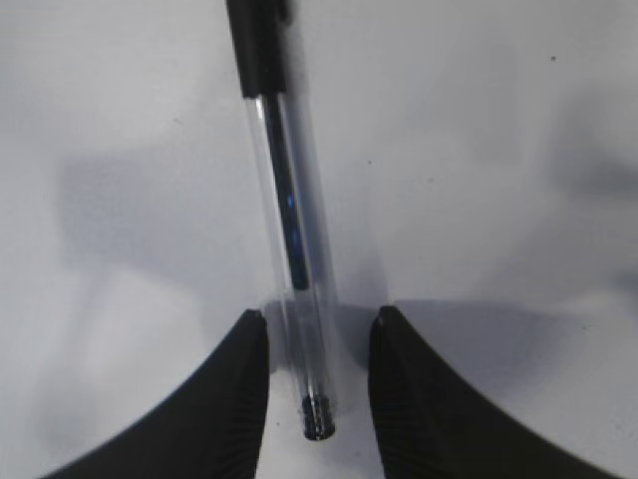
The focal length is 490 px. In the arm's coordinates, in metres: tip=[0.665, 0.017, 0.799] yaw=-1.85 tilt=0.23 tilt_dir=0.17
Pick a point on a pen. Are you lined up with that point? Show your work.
Pen: at (288, 214)
Spot straight below the gripper: (316, 322)
Offset right in the image ≈ -0.007 m
Offset up in the image ≈ 0.027 m
Image right, in the arm's axes = (cos(yaw), sin(yaw)) = (cos(-1.85), sin(-1.85)) = (-0.276, -0.961)
Image up, in the arm's axes = (-sin(yaw), cos(yaw)) = (0.961, -0.276)
Move = offset right · image right + offset up · image up = -0.007 · (-0.276, -0.961) + 0.027 · (0.961, -0.276) = (0.028, -0.001) m
New position = tip + move = (0.665, 0.017) + (0.028, -0.001) = (0.693, 0.016) m
Distance to move = √(0.028² + (-0.001)²) = 0.028 m
Lined up (within 0.02 m)? 0.028 ≥ 0.02, so no
